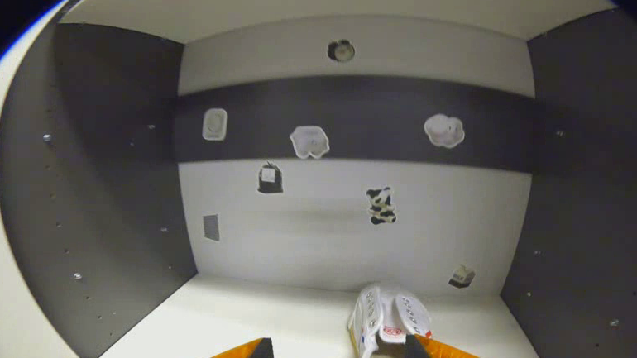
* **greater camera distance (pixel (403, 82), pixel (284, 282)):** pixel (284, 282)
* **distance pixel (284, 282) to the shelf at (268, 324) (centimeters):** 9.6
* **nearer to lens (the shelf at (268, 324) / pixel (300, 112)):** shelf at (268, 324)
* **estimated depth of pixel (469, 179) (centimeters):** 28.9
